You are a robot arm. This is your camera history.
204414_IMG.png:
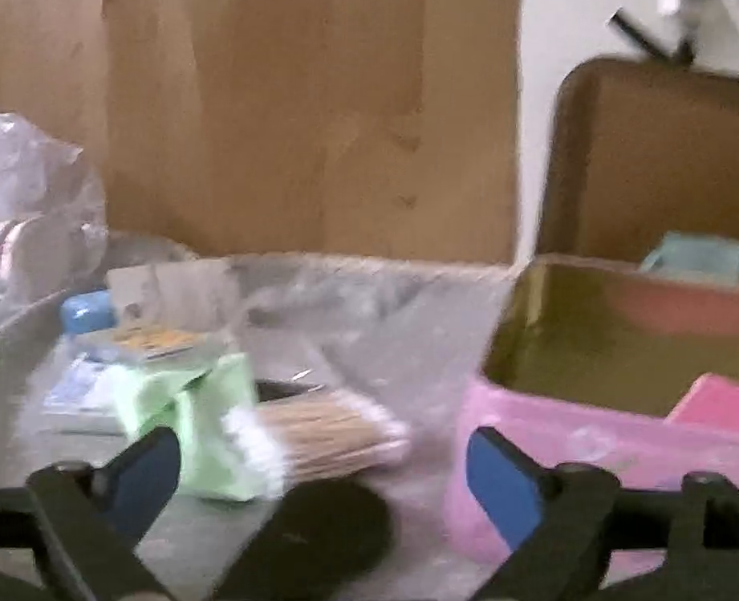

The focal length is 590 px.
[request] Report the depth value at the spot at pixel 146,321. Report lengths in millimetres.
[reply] 397
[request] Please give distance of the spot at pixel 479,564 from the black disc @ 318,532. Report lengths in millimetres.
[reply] 62
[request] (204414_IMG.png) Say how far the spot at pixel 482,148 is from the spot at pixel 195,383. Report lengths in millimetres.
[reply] 347
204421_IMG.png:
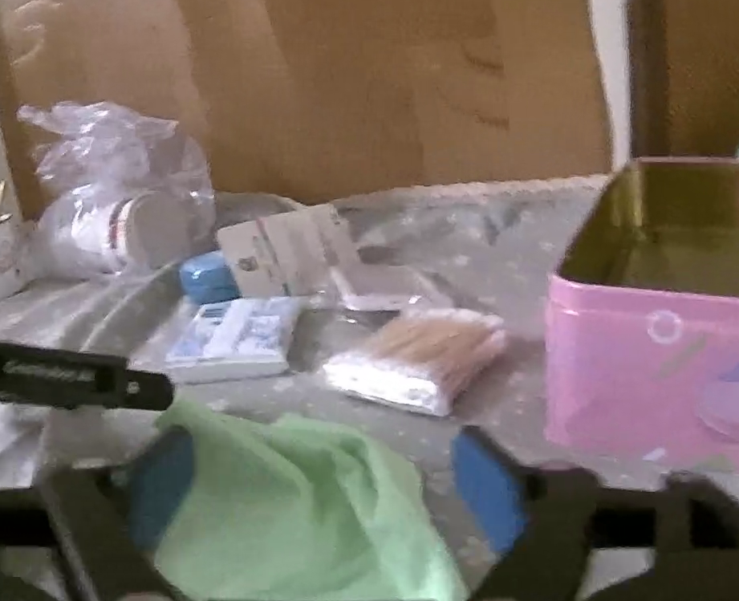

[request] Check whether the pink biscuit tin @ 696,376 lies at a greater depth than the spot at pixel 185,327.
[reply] No.
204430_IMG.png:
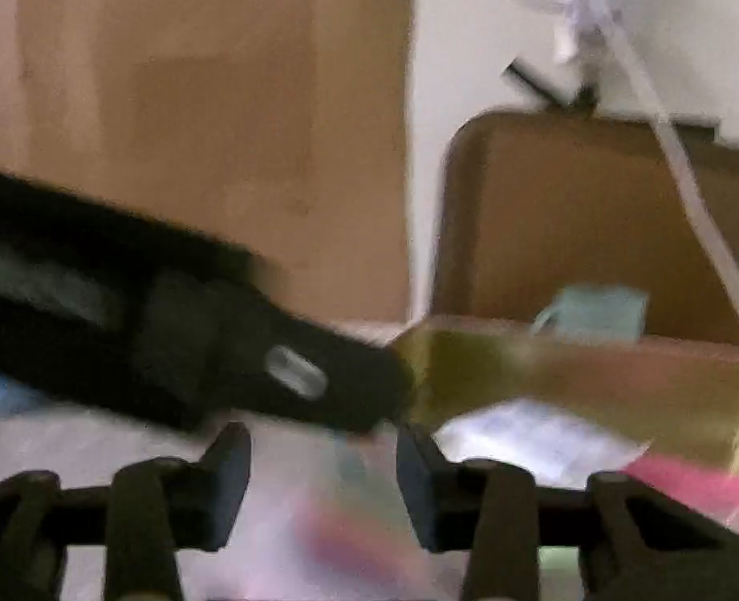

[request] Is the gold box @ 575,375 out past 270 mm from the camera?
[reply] Yes.
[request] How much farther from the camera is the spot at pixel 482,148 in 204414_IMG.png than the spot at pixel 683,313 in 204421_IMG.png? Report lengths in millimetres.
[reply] 354
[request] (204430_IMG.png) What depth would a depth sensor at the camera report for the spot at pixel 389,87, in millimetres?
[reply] 511
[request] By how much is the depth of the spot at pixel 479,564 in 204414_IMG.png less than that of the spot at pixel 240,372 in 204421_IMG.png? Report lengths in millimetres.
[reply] 110
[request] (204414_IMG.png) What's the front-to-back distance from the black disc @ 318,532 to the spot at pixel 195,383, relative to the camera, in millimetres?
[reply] 93
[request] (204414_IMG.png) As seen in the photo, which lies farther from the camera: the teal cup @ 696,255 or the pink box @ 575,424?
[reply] teal cup
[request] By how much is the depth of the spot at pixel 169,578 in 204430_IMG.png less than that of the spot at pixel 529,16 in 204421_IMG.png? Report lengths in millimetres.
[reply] 408
